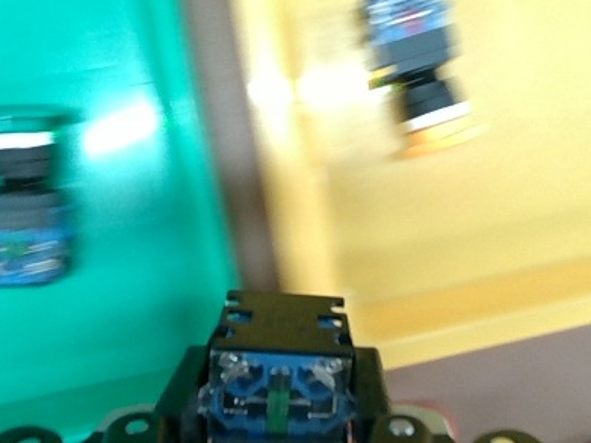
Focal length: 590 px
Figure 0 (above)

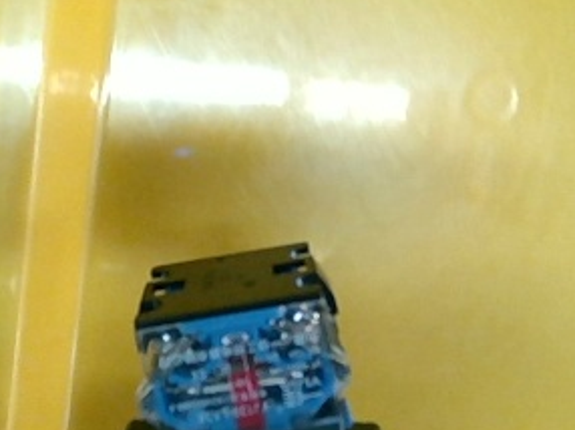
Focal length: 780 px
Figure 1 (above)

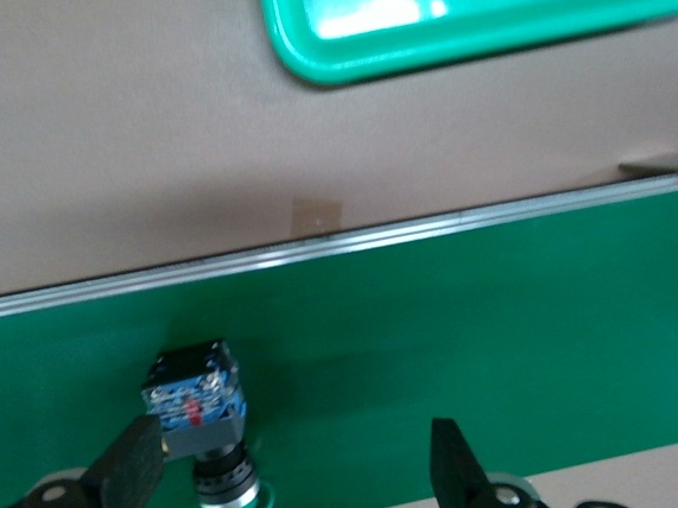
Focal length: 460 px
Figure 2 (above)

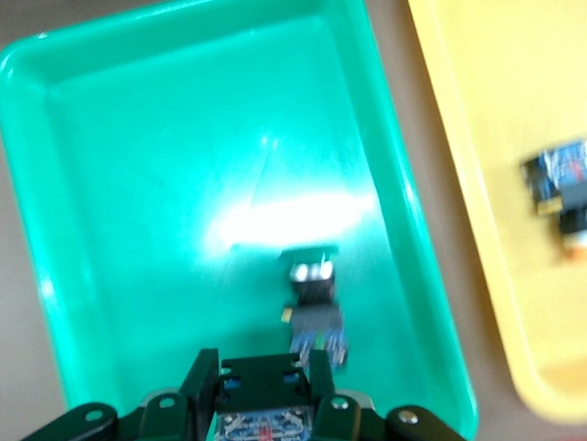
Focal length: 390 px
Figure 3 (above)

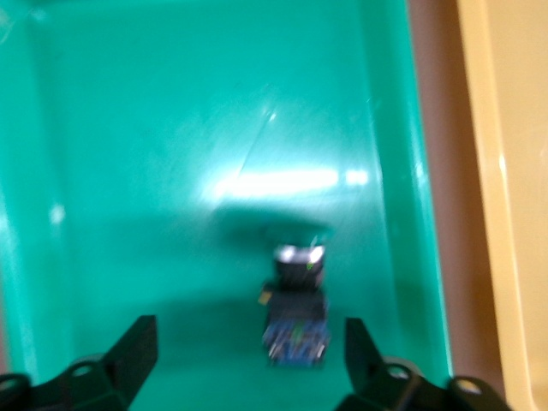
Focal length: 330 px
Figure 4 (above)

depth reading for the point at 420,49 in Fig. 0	258 mm
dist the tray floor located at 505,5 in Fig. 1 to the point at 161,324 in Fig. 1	140 mm
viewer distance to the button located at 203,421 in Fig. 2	195 mm
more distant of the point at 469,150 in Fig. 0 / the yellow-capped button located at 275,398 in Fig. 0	The point at 469,150 in Fig. 0
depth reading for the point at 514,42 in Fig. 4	212 mm
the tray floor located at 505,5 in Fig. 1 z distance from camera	220 mm
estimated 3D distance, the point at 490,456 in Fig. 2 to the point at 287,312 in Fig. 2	137 mm
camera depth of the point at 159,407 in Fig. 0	133 mm
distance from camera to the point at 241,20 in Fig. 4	214 mm
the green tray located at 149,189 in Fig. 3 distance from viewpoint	278 mm
